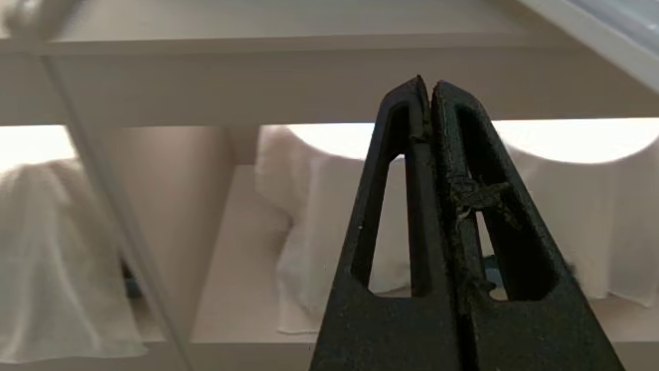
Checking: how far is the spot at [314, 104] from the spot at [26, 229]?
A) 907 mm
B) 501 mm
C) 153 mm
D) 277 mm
B) 501 mm

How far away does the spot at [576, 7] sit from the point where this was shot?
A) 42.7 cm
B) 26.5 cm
A) 42.7 cm

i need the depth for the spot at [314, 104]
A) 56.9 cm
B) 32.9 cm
A) 56.9 cm

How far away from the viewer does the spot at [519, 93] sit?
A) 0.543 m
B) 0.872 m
A) 0.543 m

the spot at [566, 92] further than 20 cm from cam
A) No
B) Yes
B) Yes

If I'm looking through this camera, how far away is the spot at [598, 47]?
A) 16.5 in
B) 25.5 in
A) 16.5 in

